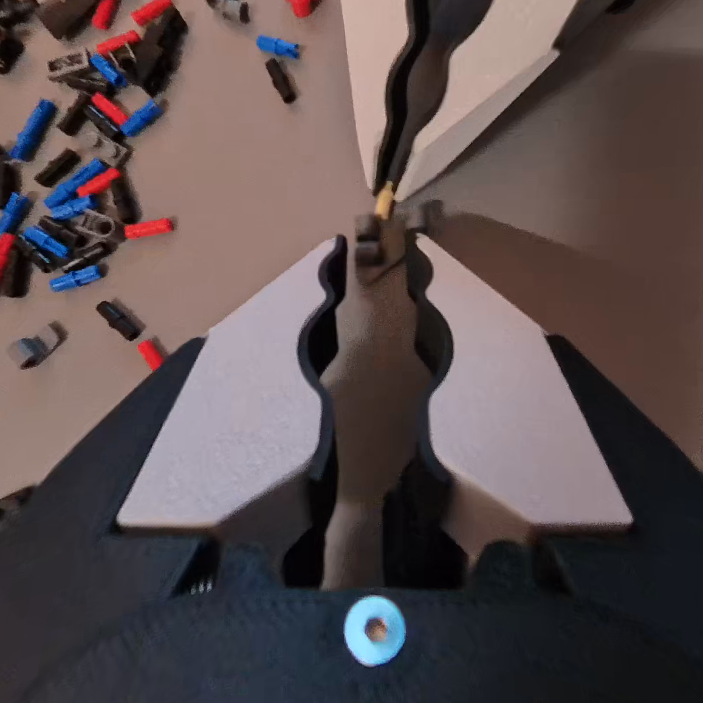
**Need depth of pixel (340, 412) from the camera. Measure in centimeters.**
The camera is 16 cm from pixel (340, 412).

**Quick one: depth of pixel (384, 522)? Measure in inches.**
It's 6 in away.

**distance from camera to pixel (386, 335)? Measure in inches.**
About 6 in.

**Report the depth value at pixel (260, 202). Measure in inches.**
The camera is 7 in from pixel (260, 202).

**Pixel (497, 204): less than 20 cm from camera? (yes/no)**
yes

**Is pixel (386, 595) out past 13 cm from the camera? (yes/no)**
no

